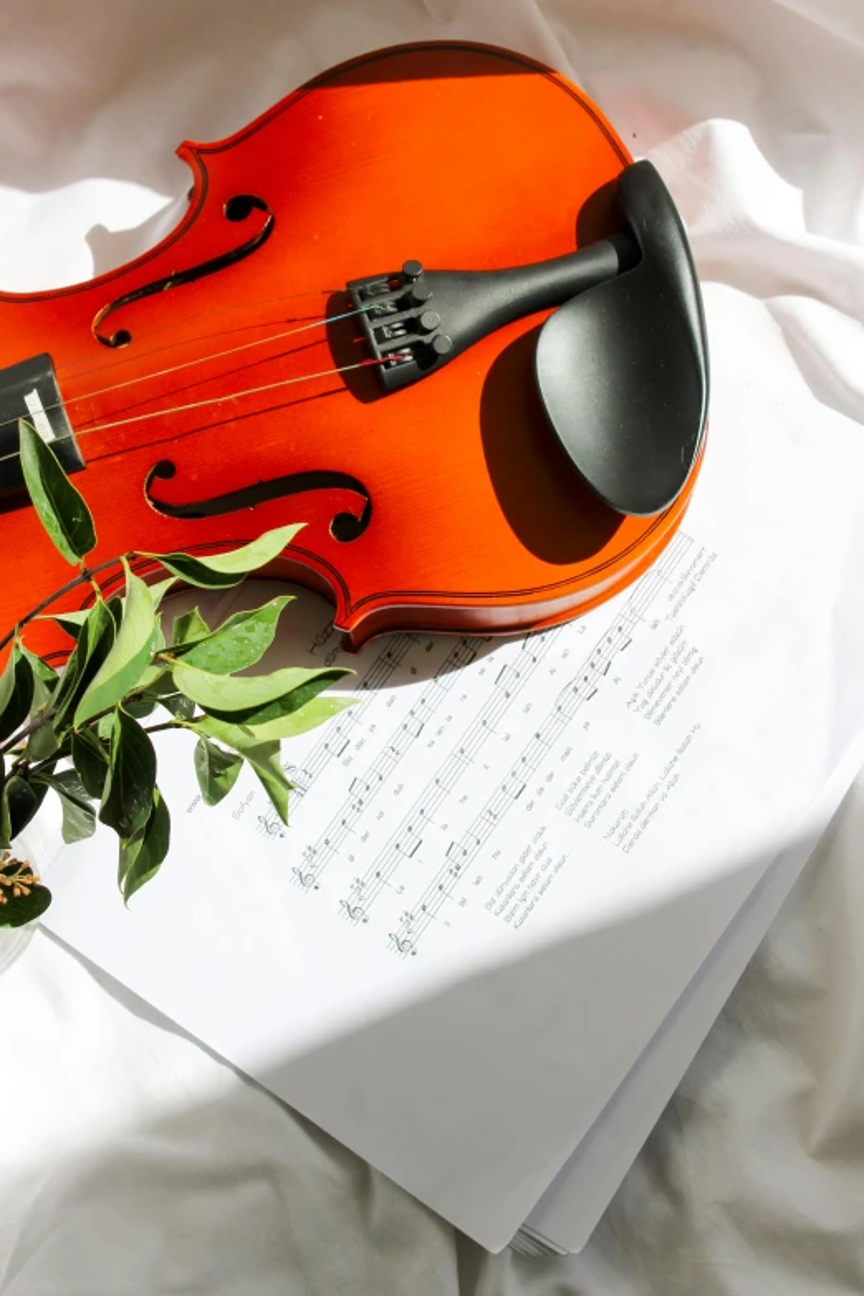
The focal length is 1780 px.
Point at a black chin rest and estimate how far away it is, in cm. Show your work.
Location: (633, 361)
Edges: (619, 510), (649, 163)
Size in the image = √((649 − 619)² + (510 − 163)²) = 348 px
Physical size ≈ 12.4 cm
Depth = focal length × physical size / size in the image = 1780 × 12.4 / 348 = 63.4 cm
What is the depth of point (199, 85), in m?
0.735
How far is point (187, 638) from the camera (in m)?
0.496
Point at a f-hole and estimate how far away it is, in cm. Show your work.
Location: (265, 494)
Edges: (144, 490), (371, 504)
Size in the image = √((371 − 144)² + (504 − 490)²) = 227 px
Physical size ≈ 8.1 cm
Depth = focal length × physical size / size in the image = 1780 × 8.1 / 227 = 63.5 cm
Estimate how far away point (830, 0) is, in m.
0.704
